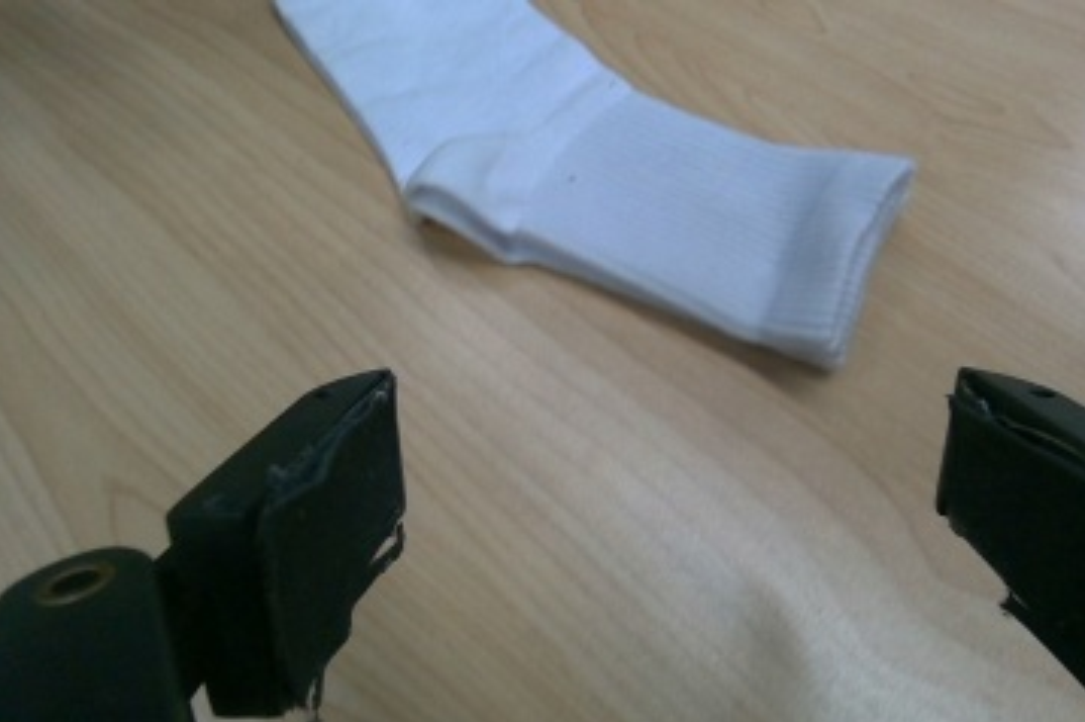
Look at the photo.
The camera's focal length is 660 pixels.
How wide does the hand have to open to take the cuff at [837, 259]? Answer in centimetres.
2.4 centimetres.
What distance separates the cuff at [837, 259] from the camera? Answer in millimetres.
181 millimetres.
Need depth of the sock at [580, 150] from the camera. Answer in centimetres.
21.7 centimetres.
